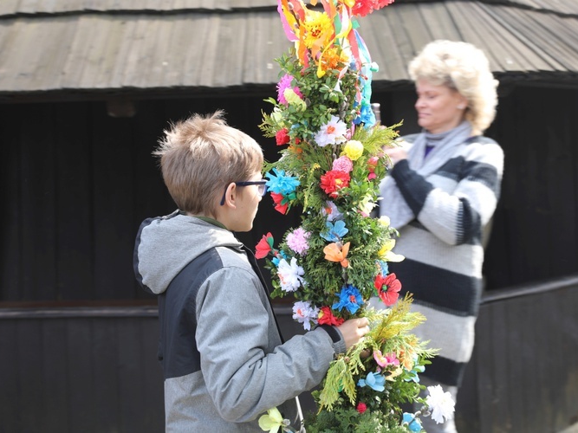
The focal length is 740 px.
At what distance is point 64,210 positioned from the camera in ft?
17.1

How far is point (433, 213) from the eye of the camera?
107 inches

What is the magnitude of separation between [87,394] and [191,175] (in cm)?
305

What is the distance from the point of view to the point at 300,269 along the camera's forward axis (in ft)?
6.41

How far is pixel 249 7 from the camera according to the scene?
4.46 meters

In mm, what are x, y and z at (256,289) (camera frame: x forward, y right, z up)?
(1841, -79, -181)

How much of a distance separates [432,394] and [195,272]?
0.80m

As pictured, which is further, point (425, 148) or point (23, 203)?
point (23, 203)

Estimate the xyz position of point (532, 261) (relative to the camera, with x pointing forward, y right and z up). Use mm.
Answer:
(5745, 1882, -345)

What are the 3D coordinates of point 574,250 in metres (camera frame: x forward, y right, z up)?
(5.91, 2.27, -0.27)

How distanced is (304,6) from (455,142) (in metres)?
1.14

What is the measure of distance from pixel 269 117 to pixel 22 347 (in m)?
3.16

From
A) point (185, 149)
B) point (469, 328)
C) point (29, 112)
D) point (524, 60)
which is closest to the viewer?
point (185, 149)

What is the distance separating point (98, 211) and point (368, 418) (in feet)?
12.0

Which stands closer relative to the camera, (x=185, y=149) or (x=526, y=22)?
(x=185, y=149)

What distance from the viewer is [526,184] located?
562cm

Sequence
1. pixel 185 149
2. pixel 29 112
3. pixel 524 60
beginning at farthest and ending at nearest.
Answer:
pixel 29 112 > pixel 524 60 > pixel 185 149

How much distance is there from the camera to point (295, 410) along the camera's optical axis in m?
2.09

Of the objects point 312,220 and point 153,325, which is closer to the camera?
point 312,220

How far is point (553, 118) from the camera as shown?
18.7ft

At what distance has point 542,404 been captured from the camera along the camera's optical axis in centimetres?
480

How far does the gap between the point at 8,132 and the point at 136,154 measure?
89cm

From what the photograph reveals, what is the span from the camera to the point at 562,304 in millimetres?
4913
